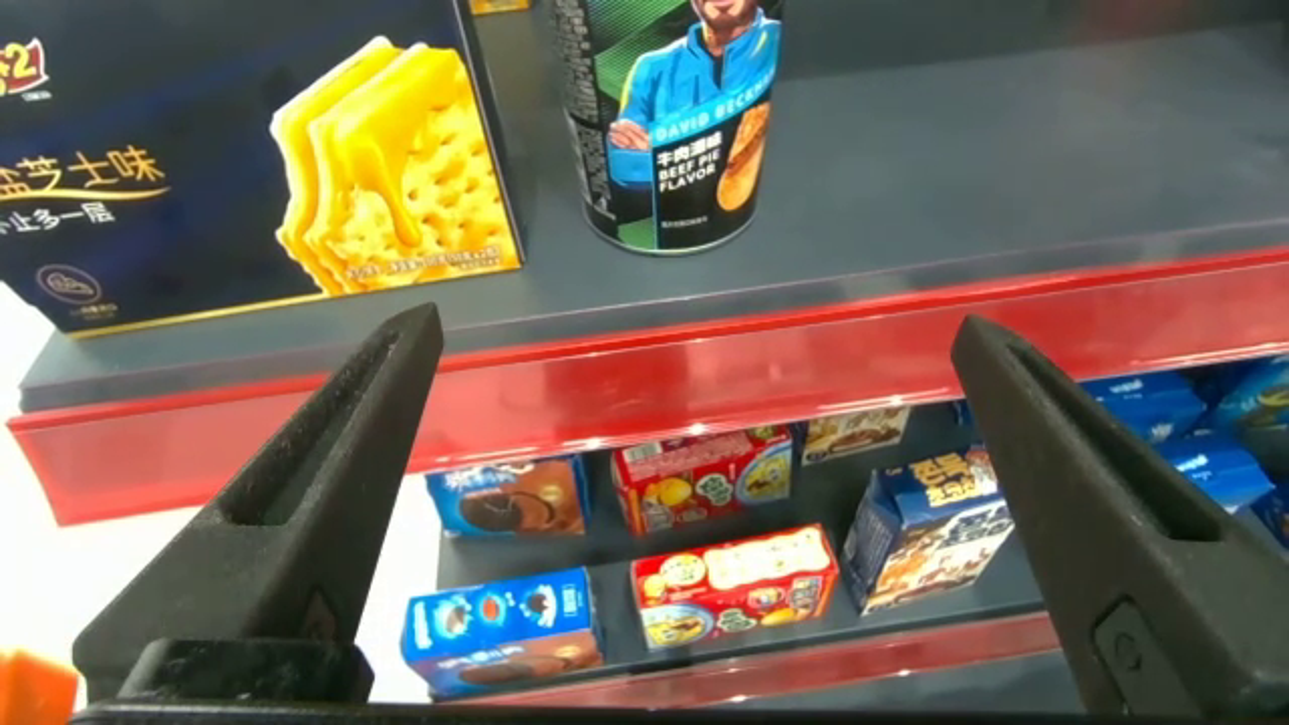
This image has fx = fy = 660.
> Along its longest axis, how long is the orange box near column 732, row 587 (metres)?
0.142 m
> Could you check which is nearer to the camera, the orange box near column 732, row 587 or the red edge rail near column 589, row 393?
the red edge rail
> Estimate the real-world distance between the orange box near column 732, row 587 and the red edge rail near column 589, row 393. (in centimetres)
29.6 cm
